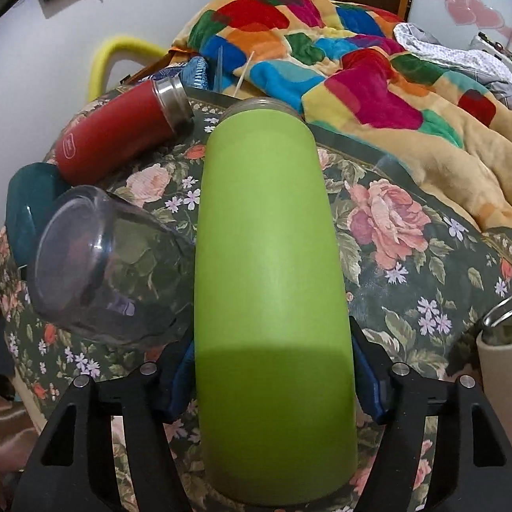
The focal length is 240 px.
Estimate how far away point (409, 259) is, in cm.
13.4
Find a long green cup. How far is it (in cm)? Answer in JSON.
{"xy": [275, 358], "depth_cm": 6.8}
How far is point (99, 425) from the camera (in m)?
0.050
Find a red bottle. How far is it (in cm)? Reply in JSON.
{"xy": [153, 112], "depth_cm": 14.5}
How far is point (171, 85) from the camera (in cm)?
14.3
